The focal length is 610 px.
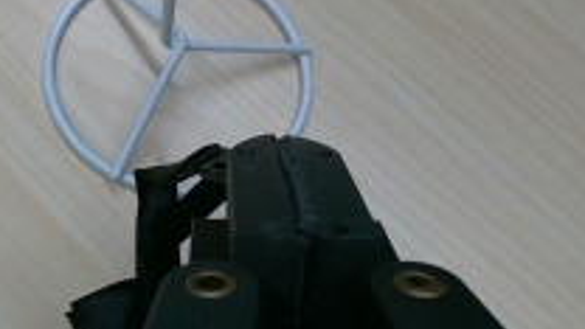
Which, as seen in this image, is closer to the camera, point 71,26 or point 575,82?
point 71,26

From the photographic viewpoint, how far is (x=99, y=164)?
0.28 m

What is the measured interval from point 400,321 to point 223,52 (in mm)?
270

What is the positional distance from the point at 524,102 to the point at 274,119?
0.15m

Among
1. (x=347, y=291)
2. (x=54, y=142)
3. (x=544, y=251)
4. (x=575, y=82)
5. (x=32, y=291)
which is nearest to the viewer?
(x=347, y=291)

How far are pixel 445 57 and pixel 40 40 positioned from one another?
222 millimetres

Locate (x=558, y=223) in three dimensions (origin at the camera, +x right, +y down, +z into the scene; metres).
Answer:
(0.137, 0.030, 0.336)

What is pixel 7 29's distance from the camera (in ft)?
0.97

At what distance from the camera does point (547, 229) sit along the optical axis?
0.33 m

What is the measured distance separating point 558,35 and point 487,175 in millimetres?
113

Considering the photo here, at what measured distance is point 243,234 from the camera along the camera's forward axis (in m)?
0.08

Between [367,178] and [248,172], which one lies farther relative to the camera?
[367,178]

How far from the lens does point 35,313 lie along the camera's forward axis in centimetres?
25.2

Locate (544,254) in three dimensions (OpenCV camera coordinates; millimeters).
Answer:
(126, 45, 327)

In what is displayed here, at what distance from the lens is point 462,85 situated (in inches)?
13.91

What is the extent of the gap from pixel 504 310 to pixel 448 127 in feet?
0.32

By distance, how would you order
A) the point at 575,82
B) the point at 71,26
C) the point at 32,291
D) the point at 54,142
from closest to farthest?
the point at 32,291 → the point at 54,142 → the point at 71,26 → the point at 575,82

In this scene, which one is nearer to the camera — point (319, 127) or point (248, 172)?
point (248, 172)

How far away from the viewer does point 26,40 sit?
29.6cm

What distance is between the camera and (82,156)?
0.916 feet

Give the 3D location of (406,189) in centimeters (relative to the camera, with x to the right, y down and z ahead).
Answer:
(5.7, 1.3, 32.0)

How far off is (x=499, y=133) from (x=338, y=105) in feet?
0.30

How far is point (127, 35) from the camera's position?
0.31 metres
